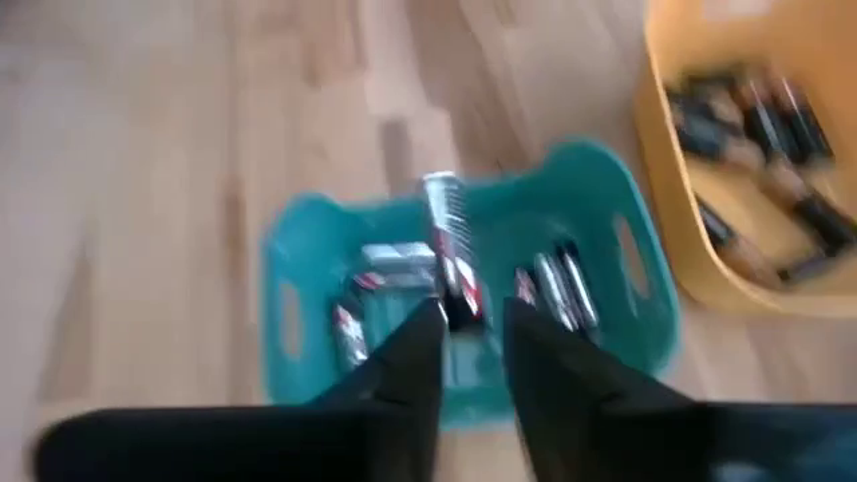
Can you tell me whether moving the gripper 40 millimetres forward would bring its fingertips beyond the silvery battery at <555, 289>? (yes/no)
Answer: No.
is the robot hand on the right or left of the teal bin at <572, 201> in this shot?
Answer: left
Tell me: left or right, which way does the silvery battery at <555, 289> have to move in this photo to be in line with the gripper?
Answer: left
In the image, is the teal bin at <572, 201> down or up with respect to the silvery battery at <555, 289>?
Answer: up
